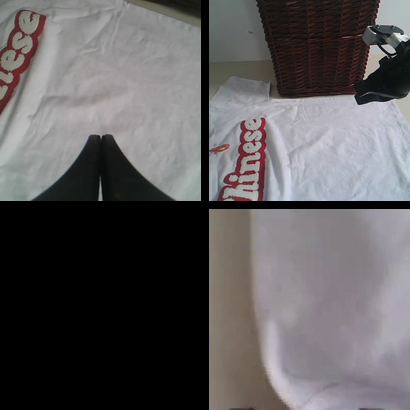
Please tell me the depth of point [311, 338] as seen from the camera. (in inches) 9.1 inches.
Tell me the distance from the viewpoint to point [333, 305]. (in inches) 8.9 inches.
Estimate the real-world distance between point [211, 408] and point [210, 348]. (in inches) 1.2 inches.
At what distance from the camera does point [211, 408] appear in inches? 9.8 inches.
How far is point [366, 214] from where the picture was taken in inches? 8.5 inches.
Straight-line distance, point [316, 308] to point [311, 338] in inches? 0.6 inches.
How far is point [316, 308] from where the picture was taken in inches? 9.0 inches.
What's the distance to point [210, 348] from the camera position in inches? 9.5 inches.
